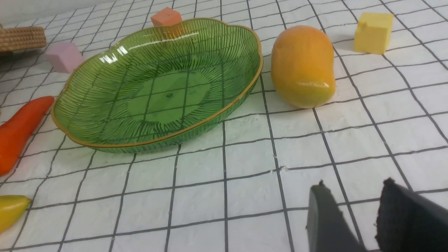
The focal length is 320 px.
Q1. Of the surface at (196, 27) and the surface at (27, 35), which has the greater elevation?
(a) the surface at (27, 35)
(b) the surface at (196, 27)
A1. (a) the surface at (27, 35)

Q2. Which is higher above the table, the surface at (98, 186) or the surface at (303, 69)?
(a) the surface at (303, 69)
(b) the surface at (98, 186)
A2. (a) the surface at (303, 69)

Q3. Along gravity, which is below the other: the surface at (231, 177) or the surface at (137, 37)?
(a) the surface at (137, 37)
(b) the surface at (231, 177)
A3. (b) the surface at (231, 177)

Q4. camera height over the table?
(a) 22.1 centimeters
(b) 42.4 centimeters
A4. (a) 22.1 centimeters

